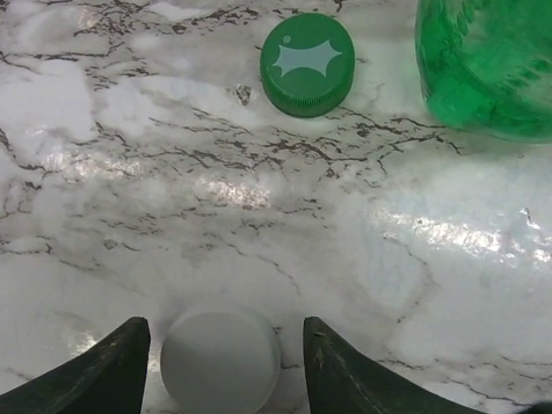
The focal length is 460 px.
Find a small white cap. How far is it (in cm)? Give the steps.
Pixel: (220, 355)
Edge pixels: (161, 364), (280, 364)
Size in the image = 280 − 161 = 119 px
True size ≈ 3.8 cm
Distance = focal length × true size / size in the image = 460 × 3.8 / 119 = 14.7 cm
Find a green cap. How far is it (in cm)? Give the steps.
Pixel: (307, 56)
Edge pixels: (307, 13), (307, 116)
Size in the image = 116 − 13 = 103 px
True size ≈ 3.0 cm
Distance = focal length × true size / size in the image = 460 × 3.0 / 103 = 13.4 cm
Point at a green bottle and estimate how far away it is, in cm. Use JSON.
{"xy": [514, 62], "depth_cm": 9.2}
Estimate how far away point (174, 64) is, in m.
0.16
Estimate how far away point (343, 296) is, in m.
0.15
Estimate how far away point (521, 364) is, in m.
0.14
